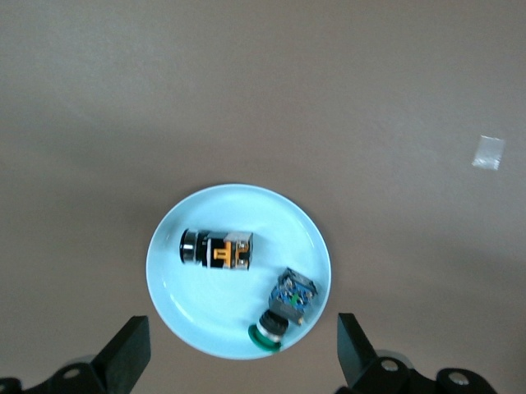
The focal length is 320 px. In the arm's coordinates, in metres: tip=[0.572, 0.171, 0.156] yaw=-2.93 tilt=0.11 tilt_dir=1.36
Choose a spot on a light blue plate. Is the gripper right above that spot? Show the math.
Light blue plate: at (185, 300)
Spot straight below the gripper: (262, 231)
Gap right in the image ~ -0.084 m
Gap up in the image ~ -0.074 m
Image right, in the arm's axes = (cos(yaw), sin(yaw)) = (cos(-2.93), sin(-2.93)) = (-0.978, -0.210)
Image up, in the arm's axes = (-sin(yaw), cos(yaw)) = (0.210, -0.978)
Move = gap right * image right + gap up * image up = -0.084 * (-0.978, -0.210) + (-0.074) * (0.210, -0.978) = (0.067, 0.090) m
Target = tip + move = (0.572, 0.171) + (0.067, 0.090) = (0.639, 0.261) m
Length of the move = sqrt(0.067**2 + 0.090**2) = 0.112 m
Lined up (within 0.02 m)? 0.112 >= 0.02, so no
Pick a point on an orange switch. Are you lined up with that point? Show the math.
Orange switch: at (217, 248)
Spot straight below the gripper: (262, 231)
Gap right in the image ~ -0.040 m
Gap up in the image ~ -0.006 m
Image right, in the arm's axes = (cos(yaw), sin(yaw)) = (cos(-2.93), sin(-2.93)) = (-0.978, -0.210)
Image up, in the arm's axes = (-sin(yaw), cos(yaw)) = (0.210, -0.978)
Move = gap right * image right + gap up * image up = -0.040 * (-0.978, -0.210) + (-0.006) * (0.210, -0.978) = (0.038, 0.014) m
Target = tip + move = (0.572, 0.171) + (0.038, 0.014) = (0.610, 0.185) m
Length of the move = sqrt(0.038**2 + 0.014**2) = 0.040 m
Lined up (within 0.02 m)? 0.040 >= 0.02, so no
